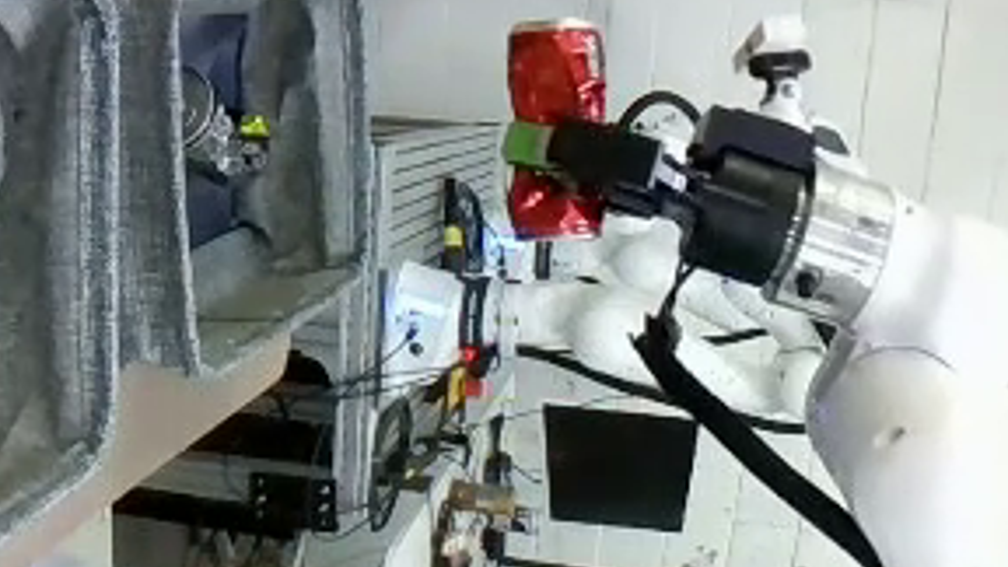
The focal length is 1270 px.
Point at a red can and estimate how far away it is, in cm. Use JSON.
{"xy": [554, 50], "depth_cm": 66.8}
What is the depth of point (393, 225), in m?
2.005
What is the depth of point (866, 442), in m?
0.665
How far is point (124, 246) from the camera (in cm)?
63.4
